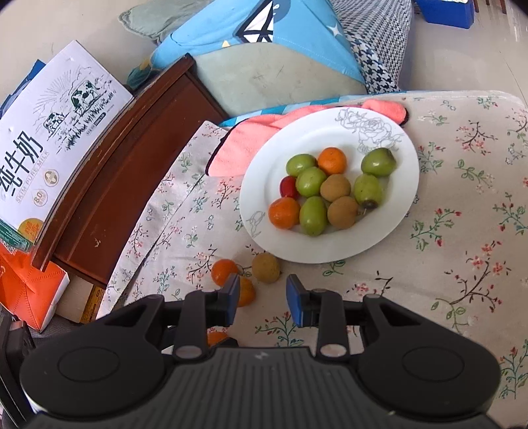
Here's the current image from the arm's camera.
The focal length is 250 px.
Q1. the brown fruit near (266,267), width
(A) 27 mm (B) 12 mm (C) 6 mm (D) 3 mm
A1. A

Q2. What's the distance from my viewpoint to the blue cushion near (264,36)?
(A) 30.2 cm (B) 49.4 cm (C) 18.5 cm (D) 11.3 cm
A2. A

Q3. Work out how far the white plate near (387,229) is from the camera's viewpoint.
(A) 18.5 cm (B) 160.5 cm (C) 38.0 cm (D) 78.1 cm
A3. A

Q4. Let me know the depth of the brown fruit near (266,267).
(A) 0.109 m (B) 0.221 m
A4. B

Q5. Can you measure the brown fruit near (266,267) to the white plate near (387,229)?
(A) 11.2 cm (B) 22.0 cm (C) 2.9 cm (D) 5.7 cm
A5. A

